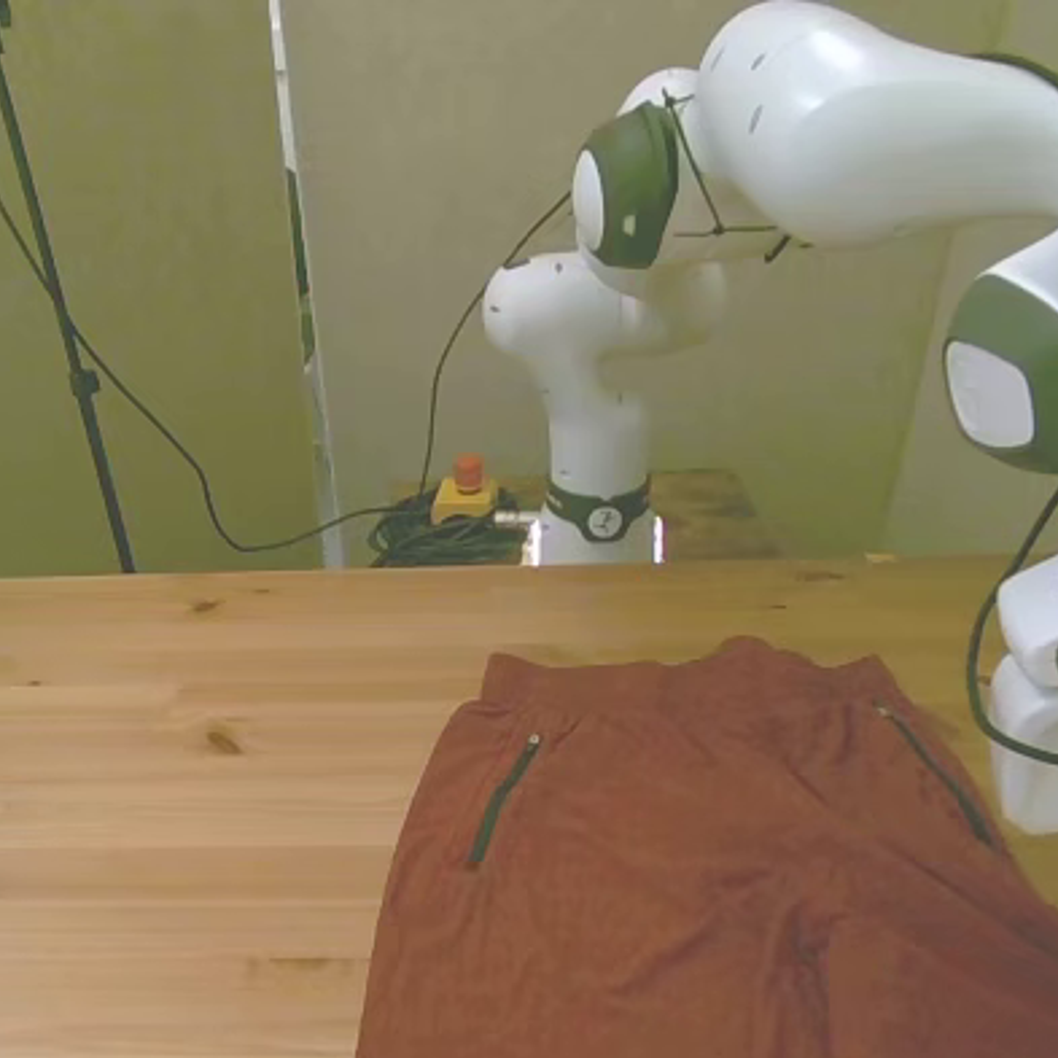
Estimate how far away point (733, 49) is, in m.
0.62
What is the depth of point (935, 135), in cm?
54.8
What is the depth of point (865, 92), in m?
0.55
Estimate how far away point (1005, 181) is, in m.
0.56
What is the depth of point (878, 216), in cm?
58.3
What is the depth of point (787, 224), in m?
0.61
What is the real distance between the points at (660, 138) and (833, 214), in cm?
17.0
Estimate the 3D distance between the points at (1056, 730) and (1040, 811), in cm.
3.9
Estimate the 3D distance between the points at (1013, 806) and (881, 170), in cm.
33.9
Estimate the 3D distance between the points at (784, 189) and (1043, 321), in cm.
23.4
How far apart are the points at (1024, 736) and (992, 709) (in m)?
0.03
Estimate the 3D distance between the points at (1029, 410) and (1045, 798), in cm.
15.9
